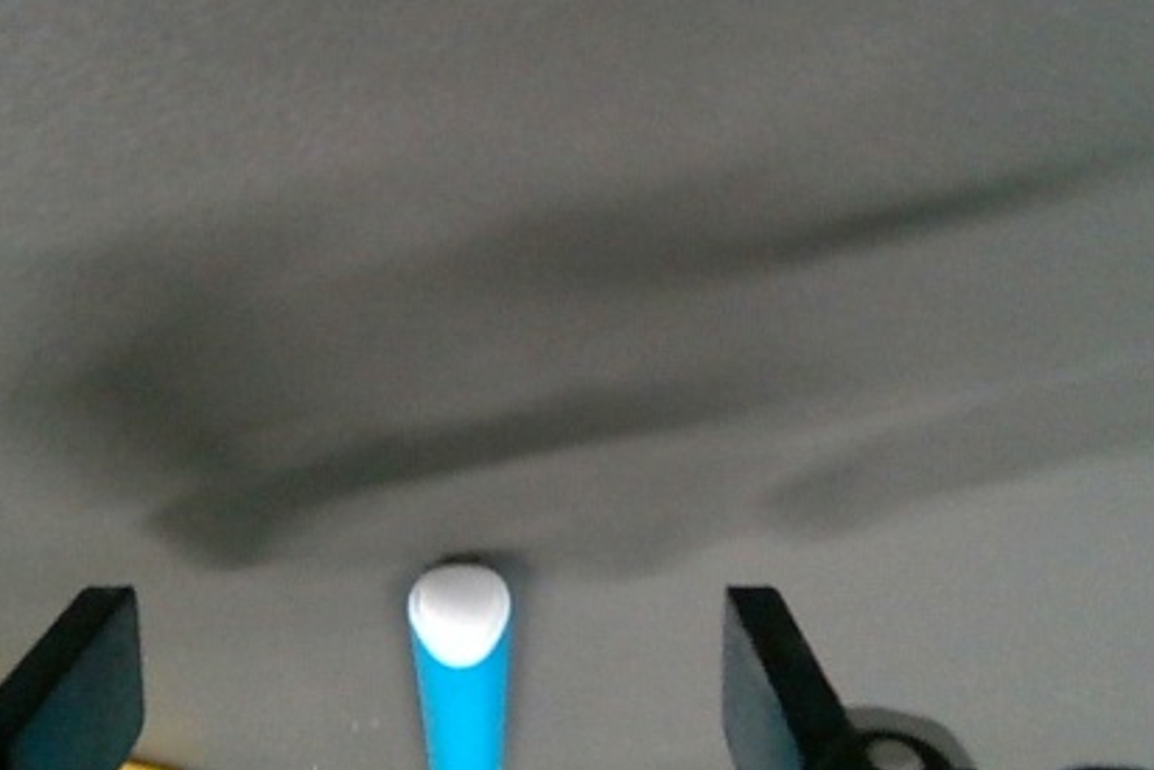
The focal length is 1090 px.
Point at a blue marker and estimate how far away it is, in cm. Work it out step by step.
Pixel: (460, 707)
Endpoints: (421, 707), (508, 707)
Size in pixels = 508 - 421 = 87 px
Real size: about 1.5 cm
Distance = focal length * real size / size in pixels = 1090 * 1.5 / 87 = 18.8 cm
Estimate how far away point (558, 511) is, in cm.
15.1
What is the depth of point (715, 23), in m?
0.087
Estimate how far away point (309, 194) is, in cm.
9.9
